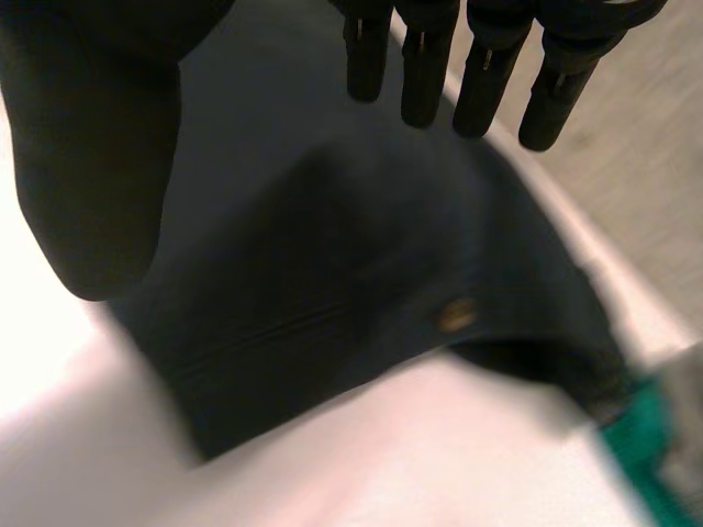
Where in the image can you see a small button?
(453,315)

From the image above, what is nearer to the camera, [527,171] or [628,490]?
[628,490]

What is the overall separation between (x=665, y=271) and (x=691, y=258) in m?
0.035

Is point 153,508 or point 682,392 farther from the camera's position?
point 682,392

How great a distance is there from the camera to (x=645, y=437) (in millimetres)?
315

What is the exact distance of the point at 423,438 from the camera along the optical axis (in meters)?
0.254

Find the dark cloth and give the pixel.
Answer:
(331, 309)

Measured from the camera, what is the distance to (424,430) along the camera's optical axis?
25.8 cm

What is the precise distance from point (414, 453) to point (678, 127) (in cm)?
56.9

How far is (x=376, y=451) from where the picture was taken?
233mm

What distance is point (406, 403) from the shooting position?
0.263 meters

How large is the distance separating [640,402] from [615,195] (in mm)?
373

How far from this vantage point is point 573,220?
623mm

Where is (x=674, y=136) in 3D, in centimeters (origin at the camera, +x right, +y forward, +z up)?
(42.5, 55.6, 16.0)

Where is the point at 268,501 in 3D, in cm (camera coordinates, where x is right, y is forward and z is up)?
(-3.5, 19.1, -10.7)

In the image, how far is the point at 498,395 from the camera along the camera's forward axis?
310mm

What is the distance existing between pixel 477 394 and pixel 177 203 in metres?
0.234

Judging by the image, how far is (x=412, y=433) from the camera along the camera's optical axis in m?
0.252

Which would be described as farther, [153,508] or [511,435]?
[511,435]
